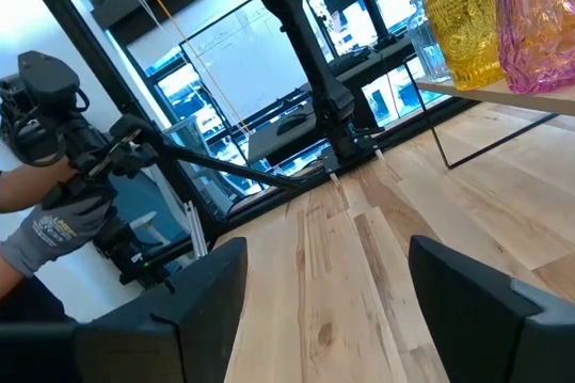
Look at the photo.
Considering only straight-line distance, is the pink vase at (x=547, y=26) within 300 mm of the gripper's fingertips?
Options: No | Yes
Yes

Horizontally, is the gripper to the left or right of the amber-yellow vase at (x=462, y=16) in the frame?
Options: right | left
left

